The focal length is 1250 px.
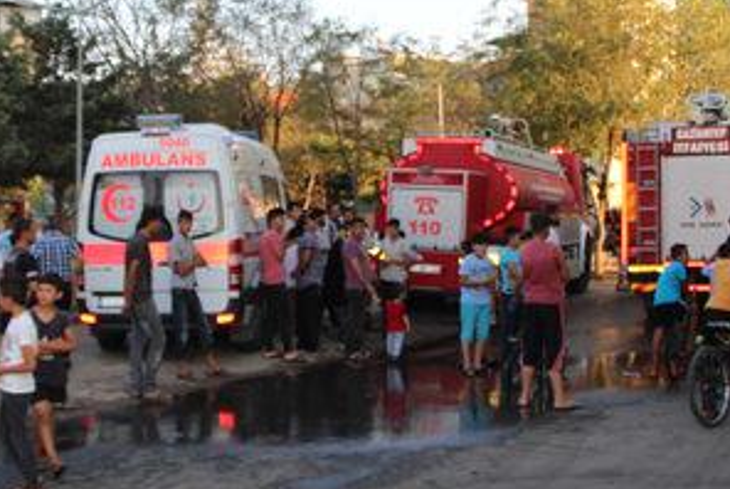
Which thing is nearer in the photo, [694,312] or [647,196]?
[694,312]

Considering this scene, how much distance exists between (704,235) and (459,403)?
719 cm

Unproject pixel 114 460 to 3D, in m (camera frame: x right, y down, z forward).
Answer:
(-1.89, 1.63, 9.41)

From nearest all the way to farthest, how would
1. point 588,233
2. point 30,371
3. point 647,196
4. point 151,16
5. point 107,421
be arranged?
1. point 30,371
2. point 107,421
3. point 647,196
4. point 588,233
5. point 151,16

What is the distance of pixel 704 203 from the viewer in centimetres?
1790

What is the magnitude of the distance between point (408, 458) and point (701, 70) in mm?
30563

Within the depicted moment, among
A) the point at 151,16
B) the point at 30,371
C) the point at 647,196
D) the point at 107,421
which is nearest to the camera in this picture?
the point at 30,371

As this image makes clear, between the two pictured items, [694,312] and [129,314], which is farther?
[694,312]

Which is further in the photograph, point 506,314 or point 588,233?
point 588,233

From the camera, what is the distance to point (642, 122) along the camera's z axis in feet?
121

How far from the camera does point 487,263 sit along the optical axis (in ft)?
45.3

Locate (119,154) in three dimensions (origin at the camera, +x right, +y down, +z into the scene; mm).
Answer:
(-2955, -1083, 14863)

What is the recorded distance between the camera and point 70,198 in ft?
153

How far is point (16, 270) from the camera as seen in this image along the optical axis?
13725 mm

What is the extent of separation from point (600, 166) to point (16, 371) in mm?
30927

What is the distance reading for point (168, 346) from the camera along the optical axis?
52.0 feet

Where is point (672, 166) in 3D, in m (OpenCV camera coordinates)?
(4.37, -1.12, 18.06)

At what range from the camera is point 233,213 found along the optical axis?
14669 mm

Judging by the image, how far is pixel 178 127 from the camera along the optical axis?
15034mm

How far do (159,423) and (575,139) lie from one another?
27984 millimetres

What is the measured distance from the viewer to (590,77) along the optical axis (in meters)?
36.1

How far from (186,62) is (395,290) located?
872 inches

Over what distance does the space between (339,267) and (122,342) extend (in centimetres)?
301
